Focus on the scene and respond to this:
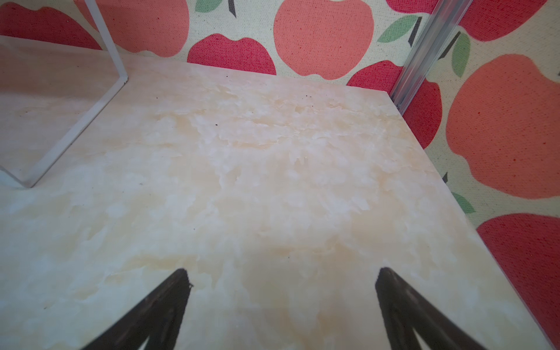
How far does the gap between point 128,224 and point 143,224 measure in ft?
0.040

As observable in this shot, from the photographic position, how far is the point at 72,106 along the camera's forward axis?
262 millimetres

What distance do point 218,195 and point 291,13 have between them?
0.340 meters

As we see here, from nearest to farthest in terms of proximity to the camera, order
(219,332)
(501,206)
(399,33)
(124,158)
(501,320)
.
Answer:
(219,332)
(501,320)
(124,158)
(501,206)
(399,33)

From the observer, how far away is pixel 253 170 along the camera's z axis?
23.2cm

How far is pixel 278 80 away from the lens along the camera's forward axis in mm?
391

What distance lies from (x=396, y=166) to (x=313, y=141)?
11.8 cm

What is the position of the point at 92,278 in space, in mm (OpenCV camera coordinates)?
(-139, 76, 144)

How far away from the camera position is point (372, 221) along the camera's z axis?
0.209 metres

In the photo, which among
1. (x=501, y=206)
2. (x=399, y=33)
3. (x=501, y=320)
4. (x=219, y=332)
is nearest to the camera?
(x=219, y=332)

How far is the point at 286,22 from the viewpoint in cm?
36.7

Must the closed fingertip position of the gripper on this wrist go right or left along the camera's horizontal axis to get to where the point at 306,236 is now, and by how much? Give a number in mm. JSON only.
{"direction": "right", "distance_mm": 24}

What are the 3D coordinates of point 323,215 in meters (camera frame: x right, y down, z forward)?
(0.044, 0.046, 0.205)

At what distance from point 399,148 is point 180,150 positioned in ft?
1.012

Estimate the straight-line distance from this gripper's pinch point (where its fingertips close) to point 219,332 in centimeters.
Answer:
7.9

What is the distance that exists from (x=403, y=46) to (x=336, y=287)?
0.446 metres

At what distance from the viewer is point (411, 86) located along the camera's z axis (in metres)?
0.424

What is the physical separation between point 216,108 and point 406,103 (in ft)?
1.333

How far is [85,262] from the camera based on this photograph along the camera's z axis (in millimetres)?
150

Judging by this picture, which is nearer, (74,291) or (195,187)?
(74,291)

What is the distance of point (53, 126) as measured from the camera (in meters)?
0.234

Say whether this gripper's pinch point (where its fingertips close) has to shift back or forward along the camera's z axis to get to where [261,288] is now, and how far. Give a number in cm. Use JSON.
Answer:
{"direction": "forward", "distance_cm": 5.9}

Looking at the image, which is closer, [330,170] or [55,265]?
[55,265]

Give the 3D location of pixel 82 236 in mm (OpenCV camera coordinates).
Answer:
(-164, 52, 161)

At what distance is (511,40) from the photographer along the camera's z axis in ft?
0.895

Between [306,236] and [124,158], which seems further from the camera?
[124,158]

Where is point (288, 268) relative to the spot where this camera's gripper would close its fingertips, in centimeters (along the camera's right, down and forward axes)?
(0.6, 2.9, 7.2)
